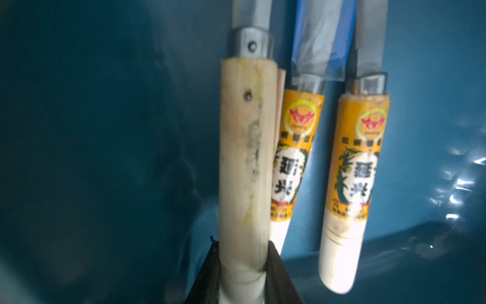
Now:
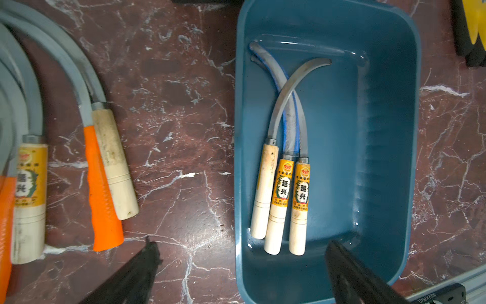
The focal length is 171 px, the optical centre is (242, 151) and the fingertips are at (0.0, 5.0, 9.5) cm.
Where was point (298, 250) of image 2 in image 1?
[338, 287]
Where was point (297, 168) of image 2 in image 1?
[345, 113]
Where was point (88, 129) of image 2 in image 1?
out of view
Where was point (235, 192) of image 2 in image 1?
out of view
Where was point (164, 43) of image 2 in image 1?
out of view
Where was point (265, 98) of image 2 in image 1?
out of view
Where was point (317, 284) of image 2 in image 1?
out of view
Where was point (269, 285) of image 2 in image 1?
out of view
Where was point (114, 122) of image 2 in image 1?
out of view
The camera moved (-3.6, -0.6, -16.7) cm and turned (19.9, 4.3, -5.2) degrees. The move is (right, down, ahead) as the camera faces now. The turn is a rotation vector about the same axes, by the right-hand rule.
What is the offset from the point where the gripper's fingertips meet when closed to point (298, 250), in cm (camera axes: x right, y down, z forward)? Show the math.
Same point in image 1: (338, 287)
Lens distortion: small
Corrected for the turn = (338, 287) rotated by (-19.9, -4.3, 5.2) degrees = (342, 430)
Disparity in y = 430 − 250 = 180 px
Pixels from centre = 430 − 151 = 279 px
Depth = (focal length × move down − pixels from centre × move ahead) ÷ disparity = (171 × (-0.6) − 279 × (-16.7)) ÷ 180 = (-102.6 − (-4659.3)) ÷ 180 = 4556.7 ÷ 180 = 25.3 cm
Right of the camera ≈ 8.3 cm
Down from the camera ≈ 13.7 cm
Offset = (right, down, depth) − fingertips = (8.3, 13.7, 25.3) − (0.0, 5.0, 9.5) = (8.3, 8.7, 15.8) cm
Between the fingers? no
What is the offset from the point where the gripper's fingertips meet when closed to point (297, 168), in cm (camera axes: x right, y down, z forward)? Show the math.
Same point in image 1: (345, 113)
Lens distortion: small
Corrected for the turn = (345, 113) rotated by (-19.9, -4.3, 5.2) degrees = (328, 182)
Disparity in x = 328 − 297 = 31 px
Pixels from centre = 328 − 242 = 86 px
Depth = (focal length × move right − pixels from centre × move ahead) ÷ disparity = (171 × (-3.6) − 86 × (-16.7)) ÷ 31 = (-615.6 − (-1436.2)) ÷ 31 = 820.6 ÷ 31 = 26.5 cm
Right of the camera ≈ 8.5 cm
Down from the camera ≈ 2.4 cm
Offset = (right, down, depth) − fingertips = (8.5, 2.4, 26.5) − (0.0, 5.0, 9.5) = (8.5, -2.6, 17.0) cm
Between the fingers? no
